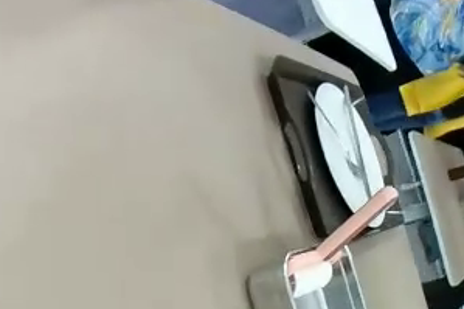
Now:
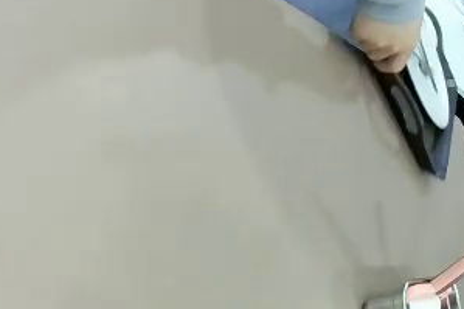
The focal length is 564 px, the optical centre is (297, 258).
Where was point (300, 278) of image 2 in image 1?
[170, 263]
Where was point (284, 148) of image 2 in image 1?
[144, 127]
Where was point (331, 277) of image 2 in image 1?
[207, 256]
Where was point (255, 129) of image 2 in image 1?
[109, 112]
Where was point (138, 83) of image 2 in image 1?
out of view
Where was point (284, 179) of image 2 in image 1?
[146, 160]
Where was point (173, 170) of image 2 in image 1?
[15, 171]
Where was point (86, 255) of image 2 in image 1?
out of view
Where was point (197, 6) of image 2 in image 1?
out of view
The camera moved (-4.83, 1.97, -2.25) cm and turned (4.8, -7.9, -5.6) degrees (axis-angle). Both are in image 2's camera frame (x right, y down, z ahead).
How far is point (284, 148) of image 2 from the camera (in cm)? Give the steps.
Same point in image 1: (144, 127)
Lens distortion: too large to triangulate
Estimated depth ~ 54.8 cm
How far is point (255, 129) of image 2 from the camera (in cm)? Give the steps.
Same point in image 1: (109, 112)
Lens distortion: too large to triangulate
Estimated depth ~ 51.5 cm
